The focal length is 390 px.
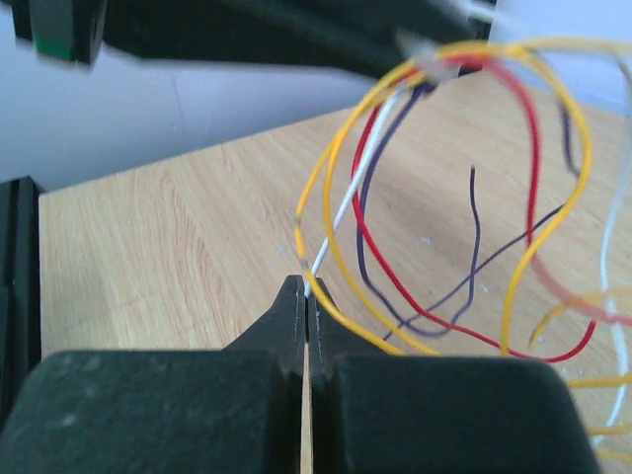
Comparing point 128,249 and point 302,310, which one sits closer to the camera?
point 302,310

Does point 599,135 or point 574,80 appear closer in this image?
point 599,135

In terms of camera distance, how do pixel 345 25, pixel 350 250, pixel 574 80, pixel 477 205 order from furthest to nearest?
1. pixel 574 80
2. pixel 477 205
3. pixel 350 250
4. pixel 345 25

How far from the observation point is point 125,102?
18.92 inches

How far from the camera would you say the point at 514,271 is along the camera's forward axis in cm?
31.6

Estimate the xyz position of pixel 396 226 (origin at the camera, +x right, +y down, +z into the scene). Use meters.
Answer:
(0.073, -0.012, 0.366)

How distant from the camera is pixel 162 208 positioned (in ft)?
1.336

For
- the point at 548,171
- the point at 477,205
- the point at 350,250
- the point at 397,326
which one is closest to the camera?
the point at 397,326

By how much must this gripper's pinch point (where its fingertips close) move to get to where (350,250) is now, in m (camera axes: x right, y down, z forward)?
(0.034, -0.008, 0.196)

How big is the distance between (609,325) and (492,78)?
49.5 centimetres

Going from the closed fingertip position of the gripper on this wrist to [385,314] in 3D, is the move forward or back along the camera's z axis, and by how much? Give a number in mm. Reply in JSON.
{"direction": "forward", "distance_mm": 141}

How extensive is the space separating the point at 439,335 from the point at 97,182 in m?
0.415

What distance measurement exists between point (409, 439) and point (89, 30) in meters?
0.098

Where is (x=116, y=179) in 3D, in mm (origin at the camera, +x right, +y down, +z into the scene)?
(-241, -72, 459)

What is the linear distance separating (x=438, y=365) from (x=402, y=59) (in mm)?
81

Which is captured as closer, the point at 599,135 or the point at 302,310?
the point at 302,310

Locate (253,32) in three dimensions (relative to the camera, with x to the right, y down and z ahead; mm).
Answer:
(-15, -46, 86)

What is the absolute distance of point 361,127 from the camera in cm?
52.4

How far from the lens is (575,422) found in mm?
31

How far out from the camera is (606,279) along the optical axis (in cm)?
30.4

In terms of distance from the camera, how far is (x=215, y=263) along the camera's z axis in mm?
341

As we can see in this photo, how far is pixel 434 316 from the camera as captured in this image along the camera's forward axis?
0.913 feet

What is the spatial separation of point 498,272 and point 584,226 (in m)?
0.111

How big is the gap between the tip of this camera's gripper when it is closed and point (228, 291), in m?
0.180

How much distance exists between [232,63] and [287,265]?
0.821 feet

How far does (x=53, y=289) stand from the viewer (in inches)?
12.82

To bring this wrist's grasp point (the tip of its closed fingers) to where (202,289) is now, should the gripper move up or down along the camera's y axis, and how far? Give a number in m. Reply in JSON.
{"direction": "down", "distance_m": 0.023}
